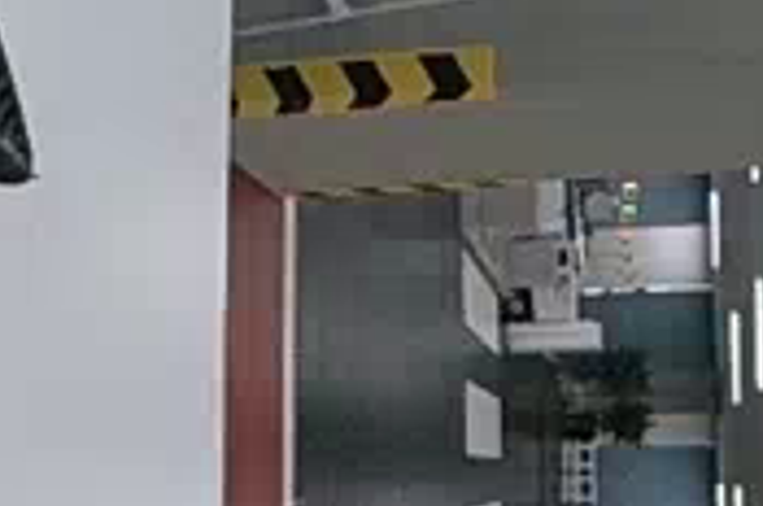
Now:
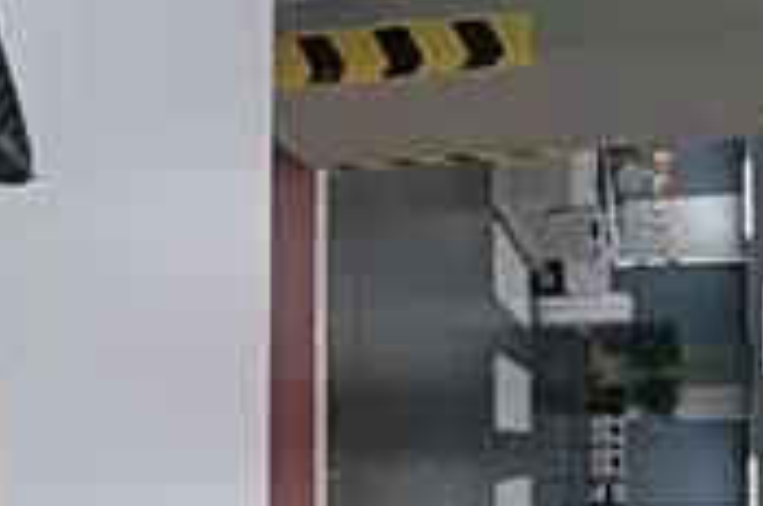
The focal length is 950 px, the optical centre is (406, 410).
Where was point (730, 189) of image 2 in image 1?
[696, 219]
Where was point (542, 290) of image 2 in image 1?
[511, 316]
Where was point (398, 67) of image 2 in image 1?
[366, 99]
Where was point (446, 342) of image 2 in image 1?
[415, 368]
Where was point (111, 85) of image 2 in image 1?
[56, 128]
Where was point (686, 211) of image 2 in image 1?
[652, 240]
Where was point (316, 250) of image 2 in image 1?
[284, 278]
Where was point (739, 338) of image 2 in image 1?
[706, 365]
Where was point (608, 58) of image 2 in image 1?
[573, 93]
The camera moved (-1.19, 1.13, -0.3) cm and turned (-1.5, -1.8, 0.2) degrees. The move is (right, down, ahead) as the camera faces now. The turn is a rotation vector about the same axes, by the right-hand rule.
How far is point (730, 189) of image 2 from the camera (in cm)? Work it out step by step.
Match in image 1: (696, 219)
Lens distortion: small
Corrected for the turn = (696, 219) rotated by (1.5, 1.8, -0.2) degrees = (730, 190)
Disparity in y = 190 − 189 = 1 px, too small to triangulate
Depth by eye ≈ 1051.2 cm
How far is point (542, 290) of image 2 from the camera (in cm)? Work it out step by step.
Match in image 1: (511, 316)
Lens distortion: small
Corrected for the turn = (511, 316) rotated by (1.5, 1.8, -0.2) degrees = (541, 290)
Disparity in x = 541 − 542 = -1 px, too small to triangulate
Depth by eye ≈ 913.0 cm
